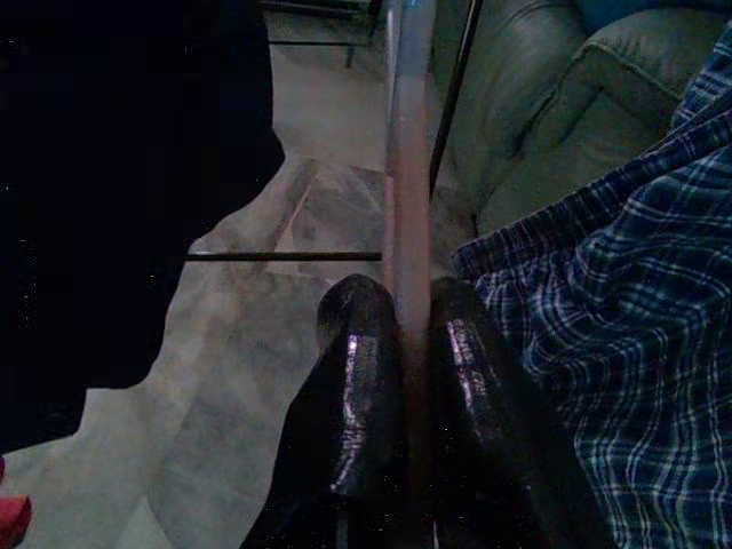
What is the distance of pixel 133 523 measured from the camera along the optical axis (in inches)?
24.78

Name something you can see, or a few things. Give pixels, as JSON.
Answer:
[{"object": "pale wooden hanger", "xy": [408, 149]}]

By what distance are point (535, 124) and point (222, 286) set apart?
1.873 ft

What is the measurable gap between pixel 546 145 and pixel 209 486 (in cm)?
68.4

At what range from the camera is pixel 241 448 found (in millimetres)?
695

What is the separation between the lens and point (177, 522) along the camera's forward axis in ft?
2.09

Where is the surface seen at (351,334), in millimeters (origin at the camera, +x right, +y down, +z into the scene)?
(-2, 10, 69)

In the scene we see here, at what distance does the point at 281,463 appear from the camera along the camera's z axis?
0.06 m

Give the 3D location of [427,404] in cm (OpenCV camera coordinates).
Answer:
(1.0, 2.1, 7.4)

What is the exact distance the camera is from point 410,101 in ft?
0.32

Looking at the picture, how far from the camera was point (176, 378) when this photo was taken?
0.73 m

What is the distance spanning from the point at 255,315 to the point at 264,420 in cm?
17.9

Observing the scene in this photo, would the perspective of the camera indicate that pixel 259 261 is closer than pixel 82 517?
No

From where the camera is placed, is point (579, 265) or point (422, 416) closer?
point (422, 416)

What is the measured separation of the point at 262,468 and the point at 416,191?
691 millimetres

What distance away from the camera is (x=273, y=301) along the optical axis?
81.9 centimetres

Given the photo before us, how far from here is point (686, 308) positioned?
0.17 metres

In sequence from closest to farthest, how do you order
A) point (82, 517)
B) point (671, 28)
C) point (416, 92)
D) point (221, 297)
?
1. point (416, 92)
2. point (671, 28)
3. point (82, 517)
4. point (221, 297)
